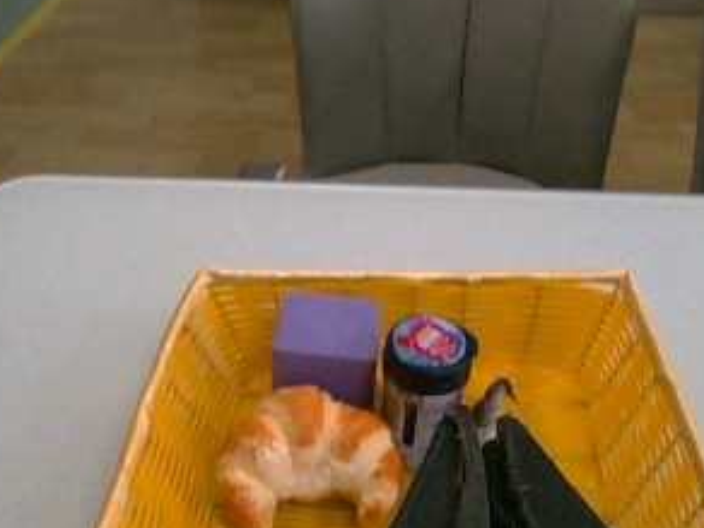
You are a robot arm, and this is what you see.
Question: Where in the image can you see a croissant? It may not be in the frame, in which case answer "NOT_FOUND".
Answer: (x=309, y=456)

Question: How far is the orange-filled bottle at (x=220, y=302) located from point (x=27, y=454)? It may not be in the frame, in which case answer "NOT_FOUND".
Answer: NOT_FOUND

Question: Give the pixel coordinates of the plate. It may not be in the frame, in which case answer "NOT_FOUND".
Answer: NOT_FOUND

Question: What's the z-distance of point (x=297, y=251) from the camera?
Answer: 0.762 m

